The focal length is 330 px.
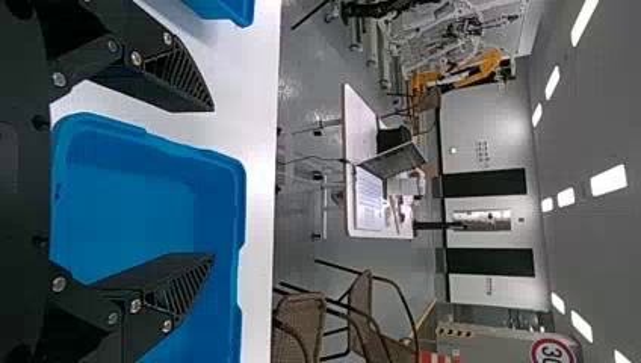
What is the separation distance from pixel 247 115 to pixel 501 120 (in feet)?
25.52

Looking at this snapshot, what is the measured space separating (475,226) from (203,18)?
305.57 inches

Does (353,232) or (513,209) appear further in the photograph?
(513,209)

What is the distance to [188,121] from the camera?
0.48 meters

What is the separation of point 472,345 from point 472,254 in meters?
2.20

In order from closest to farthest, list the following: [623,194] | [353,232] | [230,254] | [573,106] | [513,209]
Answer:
[230,254]
[353,232]
[623,194]
[573,106]
[513,209]

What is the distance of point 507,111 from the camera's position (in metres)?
7.13

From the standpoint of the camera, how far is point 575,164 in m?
5.15

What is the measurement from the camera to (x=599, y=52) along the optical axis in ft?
13.86

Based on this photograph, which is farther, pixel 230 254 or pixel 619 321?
pixel 619 321

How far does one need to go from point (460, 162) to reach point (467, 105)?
4.336 ft

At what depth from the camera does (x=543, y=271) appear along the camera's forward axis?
6796 mm

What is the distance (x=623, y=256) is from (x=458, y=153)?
3930mm

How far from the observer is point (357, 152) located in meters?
1.33

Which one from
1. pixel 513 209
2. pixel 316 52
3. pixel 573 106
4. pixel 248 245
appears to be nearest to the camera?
pixel 248 245

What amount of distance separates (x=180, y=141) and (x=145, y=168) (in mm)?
81

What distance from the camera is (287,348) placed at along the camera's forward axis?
4.240 ft

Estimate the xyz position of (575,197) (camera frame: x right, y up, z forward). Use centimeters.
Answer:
(399.6, -27.6, 519.2)

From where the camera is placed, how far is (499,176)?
7141 millimetres

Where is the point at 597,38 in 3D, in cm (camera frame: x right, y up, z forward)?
(355.0, 184.4, 423.7)

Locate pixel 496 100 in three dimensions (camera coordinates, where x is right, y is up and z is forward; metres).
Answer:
(3.793, 1.761, 7.214)

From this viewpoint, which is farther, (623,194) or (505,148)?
(505,148)

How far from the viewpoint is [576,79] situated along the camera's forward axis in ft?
16.17
